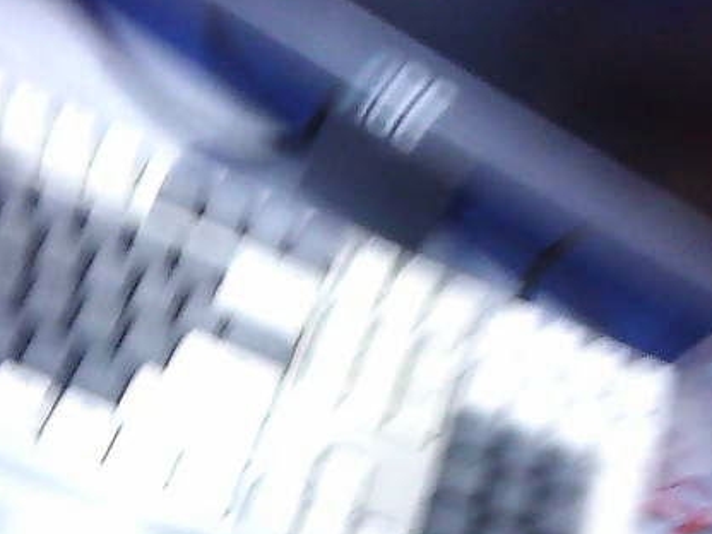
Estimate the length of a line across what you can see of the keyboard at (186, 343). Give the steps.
Physical size: about 14.2 cm
Edge pixels: (115, 502), (259, 182)
Size in the image = sqrt((259 - 115)^2 + (502 - 182)^2) = 351 px
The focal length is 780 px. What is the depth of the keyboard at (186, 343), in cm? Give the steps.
Depth = focal length * physical size / size in the image = 780 * 14.2 / 351 = 31.6 cm
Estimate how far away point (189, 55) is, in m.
0.408
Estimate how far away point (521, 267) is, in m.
0.357
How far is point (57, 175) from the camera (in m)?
0.305
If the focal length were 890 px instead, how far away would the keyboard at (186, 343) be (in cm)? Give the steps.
Depth = focal length * physical size / size in the image = 890 * 14.2 / 351 = 36.0 cm
